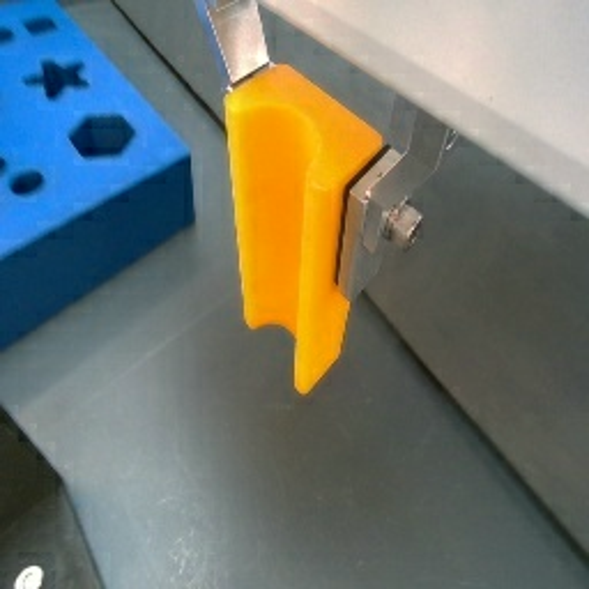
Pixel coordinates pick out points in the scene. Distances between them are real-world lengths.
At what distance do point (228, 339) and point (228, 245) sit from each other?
0.07m

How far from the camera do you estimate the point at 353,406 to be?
23.3 cm

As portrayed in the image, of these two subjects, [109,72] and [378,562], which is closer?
[378,562]

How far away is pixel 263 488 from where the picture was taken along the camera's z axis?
0.20 m

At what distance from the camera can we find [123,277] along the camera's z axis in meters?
0.26

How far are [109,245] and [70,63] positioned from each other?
0.14 metres

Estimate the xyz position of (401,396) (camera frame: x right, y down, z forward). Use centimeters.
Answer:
(7.6, 5.2, 24.1)

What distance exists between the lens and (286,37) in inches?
12.51

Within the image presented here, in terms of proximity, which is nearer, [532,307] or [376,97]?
[532,307]

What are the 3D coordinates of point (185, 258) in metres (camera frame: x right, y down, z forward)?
(-0.078, -0.020, 0.273)

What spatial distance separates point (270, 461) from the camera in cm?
20.9

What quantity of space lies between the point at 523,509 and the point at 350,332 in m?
0.13

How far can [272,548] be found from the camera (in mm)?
188

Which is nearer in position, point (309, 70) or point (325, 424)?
point (325, 424)

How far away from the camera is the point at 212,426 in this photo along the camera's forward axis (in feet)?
0.70

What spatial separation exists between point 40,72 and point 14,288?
0.15 metres

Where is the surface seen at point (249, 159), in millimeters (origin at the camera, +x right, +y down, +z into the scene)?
(-14, -37, 132)

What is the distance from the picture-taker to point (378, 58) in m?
0.08

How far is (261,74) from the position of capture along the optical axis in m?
0.13

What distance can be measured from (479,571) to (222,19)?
23.6 centimetres

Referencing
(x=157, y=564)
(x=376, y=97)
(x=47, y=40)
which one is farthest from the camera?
(x=47, y=40)

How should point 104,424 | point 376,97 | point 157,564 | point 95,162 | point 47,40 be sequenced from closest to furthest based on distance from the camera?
point 157,564 → point 104,424 → point 95,162 → point 376,97 → point 47,40

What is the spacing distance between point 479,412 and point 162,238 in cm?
24.1
